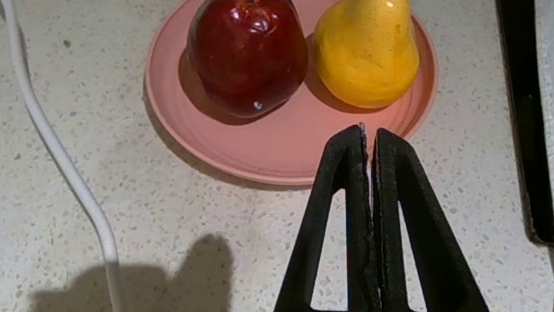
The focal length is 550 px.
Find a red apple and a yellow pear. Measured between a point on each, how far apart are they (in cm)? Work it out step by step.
Red apple: at (246, 48), depth ~ 31.3 cm
Yellow pear: at (365, 44), depth ~ 33.3 cm
Offset across the image ~ 7.1 cm
Depth offset = 33.3 - 31.3 = 2.0 cm
Distance = sqrt(offset across the image**2 + depth offset**2) = sqrt(7.1**2 + 2.0**2) = 7.4 cm
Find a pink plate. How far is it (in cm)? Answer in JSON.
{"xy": [265, 149], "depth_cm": 36.1}
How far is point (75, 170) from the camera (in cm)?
34.7
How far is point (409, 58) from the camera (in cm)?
34.6
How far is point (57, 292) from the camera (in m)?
0.309
